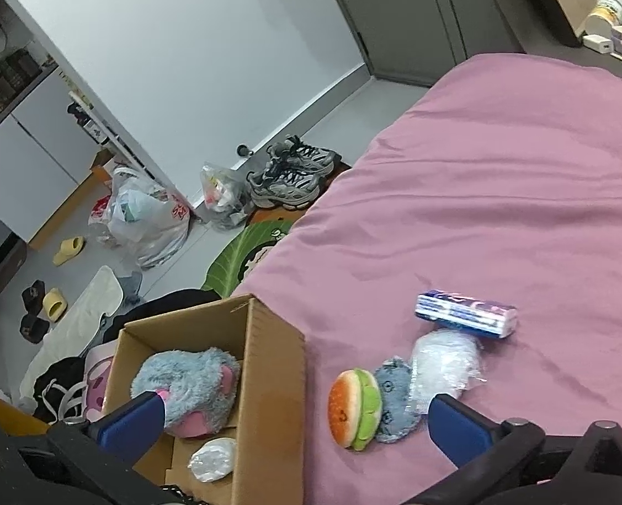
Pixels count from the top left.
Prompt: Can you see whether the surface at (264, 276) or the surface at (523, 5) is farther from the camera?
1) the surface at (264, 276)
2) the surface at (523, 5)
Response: 2)

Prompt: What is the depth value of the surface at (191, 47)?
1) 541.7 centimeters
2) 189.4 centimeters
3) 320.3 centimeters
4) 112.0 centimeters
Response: 4)

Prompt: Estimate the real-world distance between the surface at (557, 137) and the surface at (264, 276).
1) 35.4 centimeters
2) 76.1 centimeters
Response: 1)

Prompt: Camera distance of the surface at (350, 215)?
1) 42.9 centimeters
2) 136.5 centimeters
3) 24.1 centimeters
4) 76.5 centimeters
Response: 1)

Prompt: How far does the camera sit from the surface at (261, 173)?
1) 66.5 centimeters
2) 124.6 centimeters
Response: 2)

